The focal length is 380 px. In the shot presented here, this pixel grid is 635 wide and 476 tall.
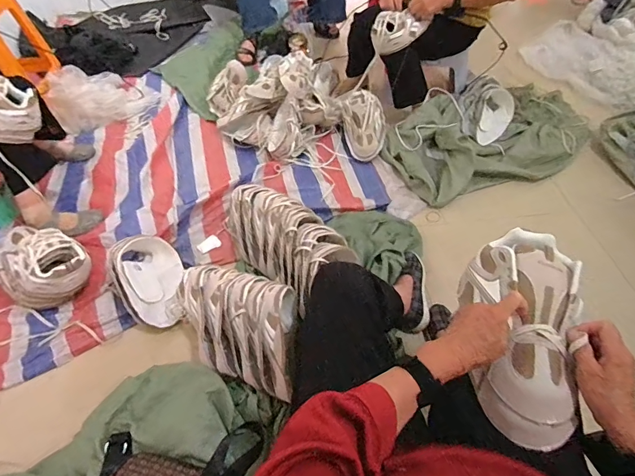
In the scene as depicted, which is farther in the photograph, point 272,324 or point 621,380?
point 272,324

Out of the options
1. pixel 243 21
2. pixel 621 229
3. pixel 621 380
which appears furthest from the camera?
pixel 243 21

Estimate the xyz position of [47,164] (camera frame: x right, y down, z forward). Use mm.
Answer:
(-869, -235, 1211)

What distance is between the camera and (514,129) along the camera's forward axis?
5.116 feet

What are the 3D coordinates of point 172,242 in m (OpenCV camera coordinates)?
(-0.458, 0.015, 1.186)

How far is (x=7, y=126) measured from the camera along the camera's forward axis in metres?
1.065

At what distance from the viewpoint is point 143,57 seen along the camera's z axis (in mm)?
2177

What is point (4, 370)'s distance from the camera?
99.0cm

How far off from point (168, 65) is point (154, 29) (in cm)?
56.7

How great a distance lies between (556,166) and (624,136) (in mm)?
303

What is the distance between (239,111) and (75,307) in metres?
0.936

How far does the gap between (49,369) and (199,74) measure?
4.730 ft

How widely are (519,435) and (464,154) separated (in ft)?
3.475

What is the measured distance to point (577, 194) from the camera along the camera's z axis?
1.328 meters

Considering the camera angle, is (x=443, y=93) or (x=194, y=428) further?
(x=443, y=93)

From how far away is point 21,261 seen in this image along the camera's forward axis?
98.9 cm

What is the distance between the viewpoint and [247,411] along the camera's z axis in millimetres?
871

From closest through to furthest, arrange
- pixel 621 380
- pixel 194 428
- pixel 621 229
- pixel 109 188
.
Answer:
pixel 621 380
pixel 194 428
pixel 621 229
pixel 109 188

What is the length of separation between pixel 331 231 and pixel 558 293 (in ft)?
2.149

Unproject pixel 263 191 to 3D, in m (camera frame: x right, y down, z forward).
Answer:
(-0.167, -0.143, 1.156)

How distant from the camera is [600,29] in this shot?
6.620 ft

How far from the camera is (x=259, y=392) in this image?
0.879 m
